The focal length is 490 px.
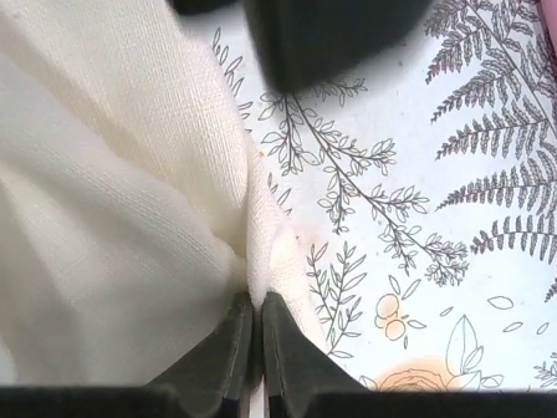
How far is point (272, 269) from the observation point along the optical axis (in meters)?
0.143

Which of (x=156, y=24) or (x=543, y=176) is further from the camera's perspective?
(x=543, y=176)

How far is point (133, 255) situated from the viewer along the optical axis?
0.128 m

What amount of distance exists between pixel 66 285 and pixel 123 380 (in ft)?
0.104

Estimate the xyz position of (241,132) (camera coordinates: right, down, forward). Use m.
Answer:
(-0.011, -0.022, 0.144)

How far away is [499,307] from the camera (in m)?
0.191

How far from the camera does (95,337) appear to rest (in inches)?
5.15

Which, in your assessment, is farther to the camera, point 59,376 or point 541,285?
point 541,285

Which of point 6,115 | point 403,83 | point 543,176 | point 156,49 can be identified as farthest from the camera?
point 543,176

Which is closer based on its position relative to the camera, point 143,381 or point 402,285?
point 143,381

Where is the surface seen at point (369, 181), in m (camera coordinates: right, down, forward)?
(0.030, -0.009, 0.165)

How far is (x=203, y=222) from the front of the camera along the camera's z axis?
0.440 ft

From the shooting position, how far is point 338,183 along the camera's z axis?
16.2cm

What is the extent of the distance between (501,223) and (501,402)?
0.166 metres

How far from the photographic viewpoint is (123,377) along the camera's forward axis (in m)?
0.134

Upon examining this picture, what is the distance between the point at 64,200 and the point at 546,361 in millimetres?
198

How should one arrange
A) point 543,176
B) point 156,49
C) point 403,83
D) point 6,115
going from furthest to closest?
point 543,176 → point 403,83 → point 156,49 → point 6,115

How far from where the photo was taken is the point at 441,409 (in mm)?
32

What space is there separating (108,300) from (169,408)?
10.2 centimetres

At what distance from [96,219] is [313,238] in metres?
0.071

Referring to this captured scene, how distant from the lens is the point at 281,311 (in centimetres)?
12.3

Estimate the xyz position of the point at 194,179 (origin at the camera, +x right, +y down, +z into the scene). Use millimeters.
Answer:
(-23, -8, 135)
